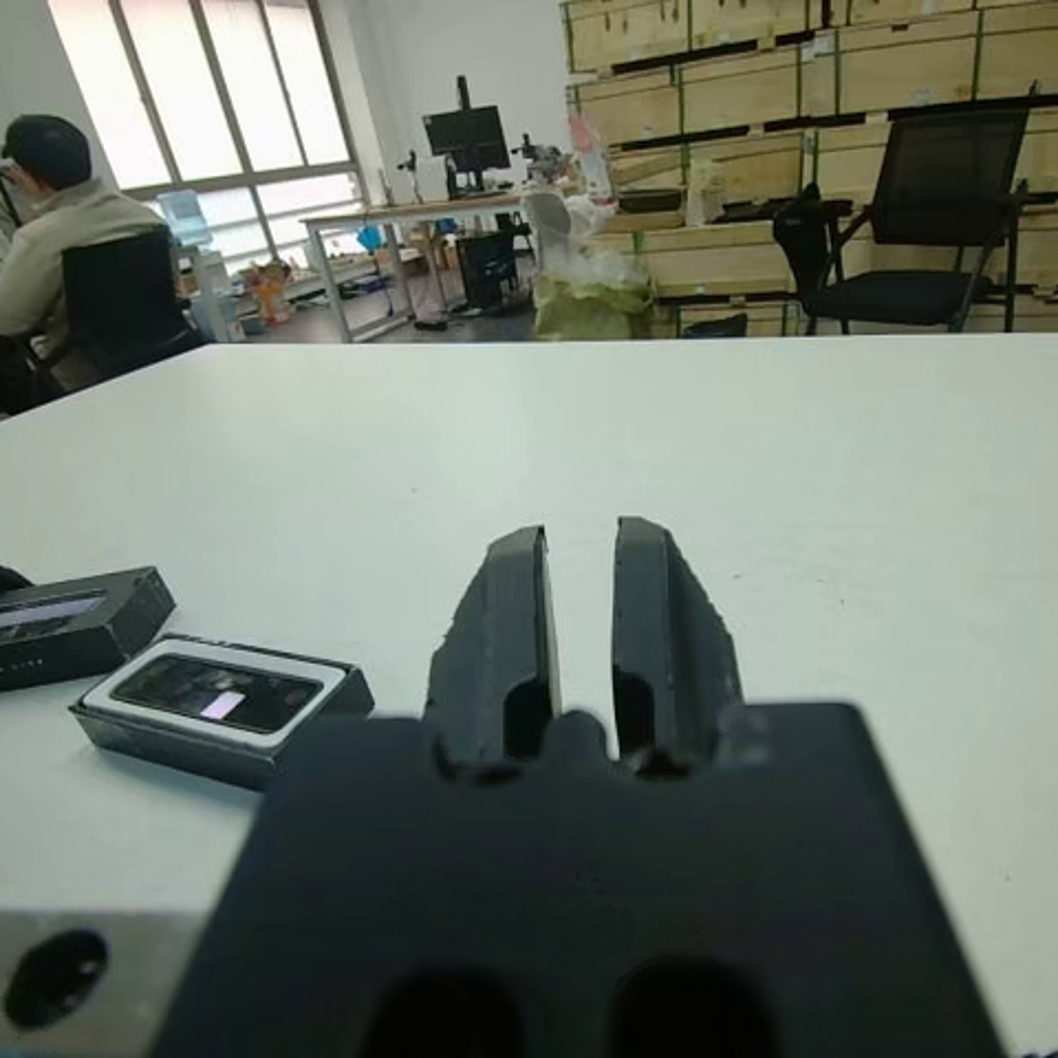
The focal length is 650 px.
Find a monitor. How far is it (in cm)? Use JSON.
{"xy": [455, 135], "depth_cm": 355.9}
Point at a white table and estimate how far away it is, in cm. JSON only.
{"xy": [1010, 472], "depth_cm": 38.3}
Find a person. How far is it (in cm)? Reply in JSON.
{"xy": [67, 232], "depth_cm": 172.3}
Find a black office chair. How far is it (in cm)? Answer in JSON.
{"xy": [935, 210], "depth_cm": 206.2}
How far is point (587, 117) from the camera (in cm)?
279.9
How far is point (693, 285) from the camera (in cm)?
261.0
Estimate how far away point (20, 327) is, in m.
1.772
